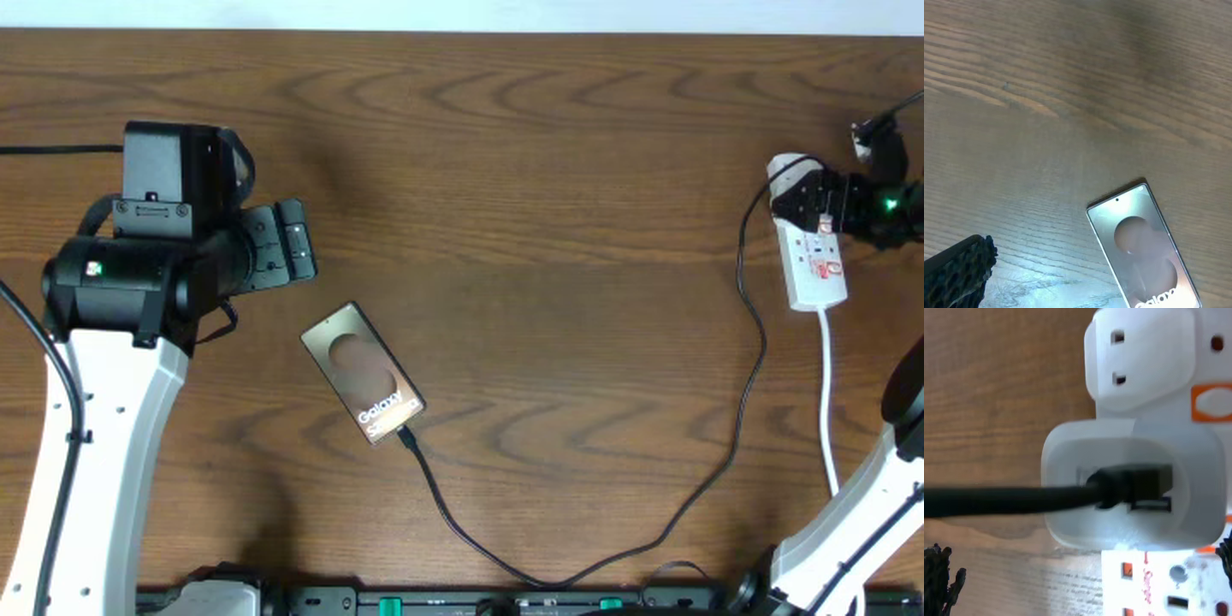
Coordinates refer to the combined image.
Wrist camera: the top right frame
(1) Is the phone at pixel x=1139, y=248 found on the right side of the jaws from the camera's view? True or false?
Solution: true
